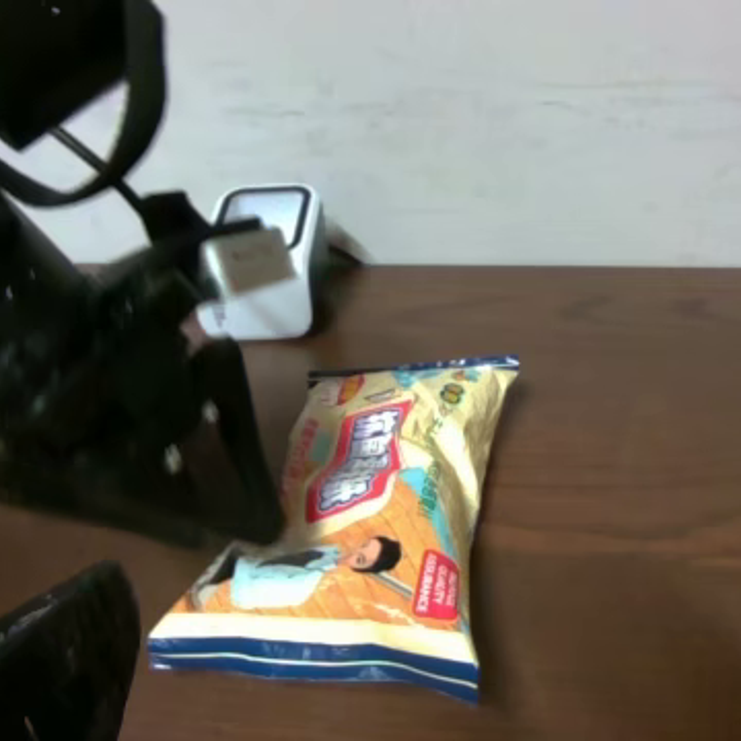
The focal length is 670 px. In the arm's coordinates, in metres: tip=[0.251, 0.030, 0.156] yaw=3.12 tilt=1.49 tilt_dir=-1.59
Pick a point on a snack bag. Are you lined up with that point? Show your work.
Snack bag: at (330, 606)
Spot straight below the gripper: below the picture
Gap right in the picture ≈ -0.056 m
Gap up in the picture ≈ 0.109 m
Picture right, in the arm's axes = (cos(yaw), sin(yaw)) = (cos(3.12), sin(3.12)) = (-1.000, 0.022)
Picture up, in the arm's axes = (-sin(yaw), cos(yaw)) = (-0.022, -1.000)
Move = gap right * picture right + gap up * picture up = -0.056 * (-1.000, 0.022) + 0.109 * (-0.022, -1.000) = (0.054, -0.110) m
Target = tip + move = (0.251, 0.030) + (0.054, -0.110) = (0.305, -0.080) m
Distance to move = sqrt(0.054^2 + (-0.110)^2) = 0.123 m
Lined up (within 0.02 m)? 0.123 >= 0.02, so no
